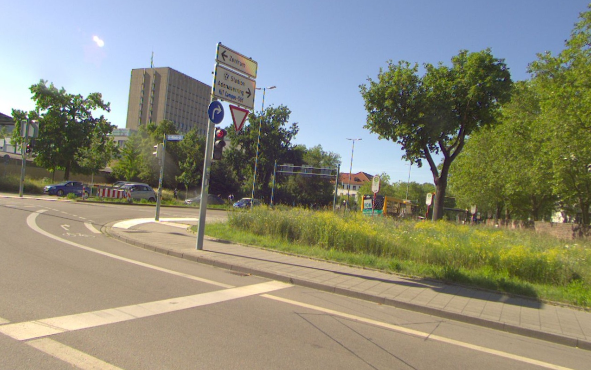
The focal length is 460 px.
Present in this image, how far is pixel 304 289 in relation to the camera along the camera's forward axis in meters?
9.09

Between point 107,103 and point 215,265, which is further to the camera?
point 107,103

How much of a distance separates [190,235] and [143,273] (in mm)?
6776

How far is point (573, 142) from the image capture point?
37.5 meters

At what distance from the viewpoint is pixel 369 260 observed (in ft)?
40.4

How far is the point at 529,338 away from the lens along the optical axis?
25.0 ft

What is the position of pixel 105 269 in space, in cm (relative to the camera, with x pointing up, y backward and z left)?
(-152, -822, 357)

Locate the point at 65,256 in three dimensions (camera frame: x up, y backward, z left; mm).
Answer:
(-1421, -9090, 4809)

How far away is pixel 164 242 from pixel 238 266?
354 cm

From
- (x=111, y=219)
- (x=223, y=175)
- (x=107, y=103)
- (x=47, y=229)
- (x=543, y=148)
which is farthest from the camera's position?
(x=223, y=175)

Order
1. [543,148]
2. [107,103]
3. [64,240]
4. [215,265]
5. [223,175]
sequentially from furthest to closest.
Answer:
[223,175], [107,103], [543,148], [64,240], [215,265]

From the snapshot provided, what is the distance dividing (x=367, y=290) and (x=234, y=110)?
234 inches

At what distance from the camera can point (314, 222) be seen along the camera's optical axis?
15.0 meters

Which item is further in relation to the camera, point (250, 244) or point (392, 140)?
point (392, 140)

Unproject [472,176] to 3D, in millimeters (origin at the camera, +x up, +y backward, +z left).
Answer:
(872, -55805, -20451)

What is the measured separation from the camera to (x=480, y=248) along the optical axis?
1260 cm

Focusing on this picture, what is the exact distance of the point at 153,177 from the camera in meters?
67.2

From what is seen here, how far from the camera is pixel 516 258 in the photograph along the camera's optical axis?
12.0 metres

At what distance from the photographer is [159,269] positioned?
909cm

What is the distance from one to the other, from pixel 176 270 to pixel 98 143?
1584 inches

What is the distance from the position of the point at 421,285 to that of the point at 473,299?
3.94 feet

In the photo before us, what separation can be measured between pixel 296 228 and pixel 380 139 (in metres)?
15.7

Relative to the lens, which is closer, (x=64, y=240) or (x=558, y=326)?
(x=558, y=326)
